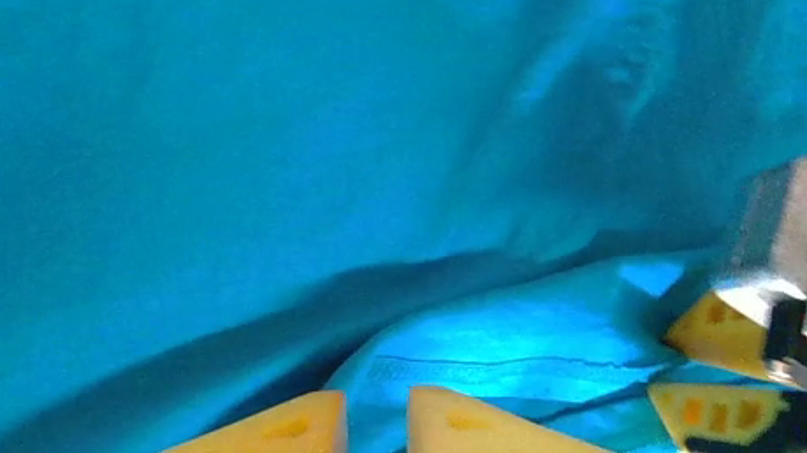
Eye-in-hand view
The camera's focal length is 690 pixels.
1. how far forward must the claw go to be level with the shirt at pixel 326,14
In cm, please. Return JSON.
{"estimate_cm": 14.8}
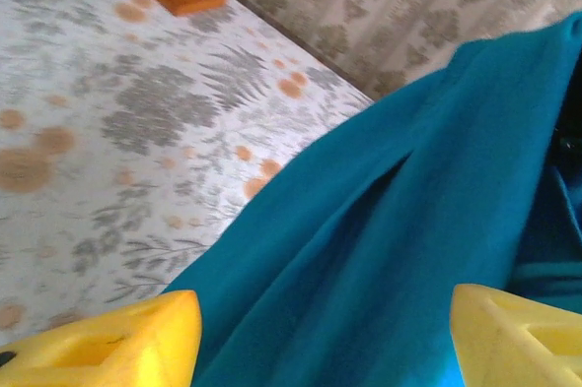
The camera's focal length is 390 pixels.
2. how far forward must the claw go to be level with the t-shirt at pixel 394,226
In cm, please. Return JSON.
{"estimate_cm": 3.1}
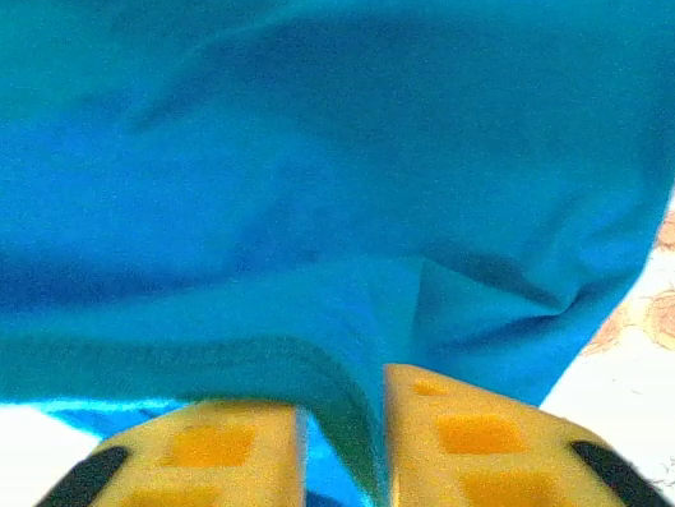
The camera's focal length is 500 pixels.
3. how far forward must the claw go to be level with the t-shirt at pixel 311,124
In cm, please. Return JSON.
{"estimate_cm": 16.4}
